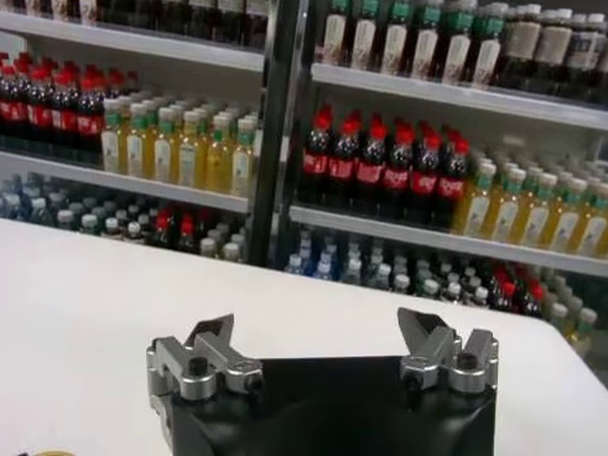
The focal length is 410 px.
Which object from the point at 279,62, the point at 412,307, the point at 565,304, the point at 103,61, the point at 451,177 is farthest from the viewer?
the point at 103,61

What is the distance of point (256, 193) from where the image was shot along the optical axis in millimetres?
973

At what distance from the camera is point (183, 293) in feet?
1.638

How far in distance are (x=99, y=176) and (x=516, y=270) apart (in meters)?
1.225

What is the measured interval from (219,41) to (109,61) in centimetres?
52.2

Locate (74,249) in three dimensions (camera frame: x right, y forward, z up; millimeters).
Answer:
(-310, 556, -29)

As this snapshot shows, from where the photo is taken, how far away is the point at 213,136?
3.521 feet

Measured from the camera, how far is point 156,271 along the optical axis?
532 mm

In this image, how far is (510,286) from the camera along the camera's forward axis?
1080 mm

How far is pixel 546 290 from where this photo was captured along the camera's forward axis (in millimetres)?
1193

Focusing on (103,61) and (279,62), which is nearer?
(279,62)

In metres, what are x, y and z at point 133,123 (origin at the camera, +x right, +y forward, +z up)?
(-0.445, 1.075, 0.272)

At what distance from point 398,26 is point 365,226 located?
0.472 metres

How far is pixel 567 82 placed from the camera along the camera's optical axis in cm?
94.4

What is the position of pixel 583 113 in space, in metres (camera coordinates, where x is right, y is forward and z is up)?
(0.635, 0.919, 0.260)

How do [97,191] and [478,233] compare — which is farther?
[97,191]

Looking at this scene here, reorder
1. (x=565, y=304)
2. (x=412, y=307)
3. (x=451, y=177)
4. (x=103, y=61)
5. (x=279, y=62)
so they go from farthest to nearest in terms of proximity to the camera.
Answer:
(x=103, y=61) > (x=565, y=304) > (x=451, y=177) > (x=279, y=62) > (x=412, y=307)

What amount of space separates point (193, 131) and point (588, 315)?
1.157 metres

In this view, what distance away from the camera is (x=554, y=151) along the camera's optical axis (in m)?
1.247

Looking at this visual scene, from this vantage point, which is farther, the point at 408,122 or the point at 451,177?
the point at 408,122

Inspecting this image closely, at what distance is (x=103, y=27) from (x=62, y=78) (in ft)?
0.586

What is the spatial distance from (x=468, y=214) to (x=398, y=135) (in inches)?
10.59

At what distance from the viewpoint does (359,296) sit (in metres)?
0.552
